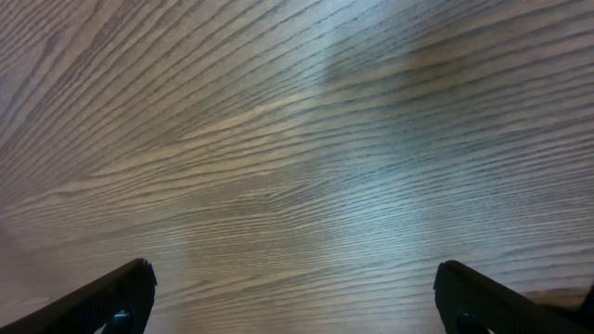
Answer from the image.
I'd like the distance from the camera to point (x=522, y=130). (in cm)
18 cm
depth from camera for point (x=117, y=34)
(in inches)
9 in
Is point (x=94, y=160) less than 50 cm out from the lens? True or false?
true
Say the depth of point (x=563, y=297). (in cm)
23 cm
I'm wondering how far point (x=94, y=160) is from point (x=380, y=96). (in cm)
29 cm
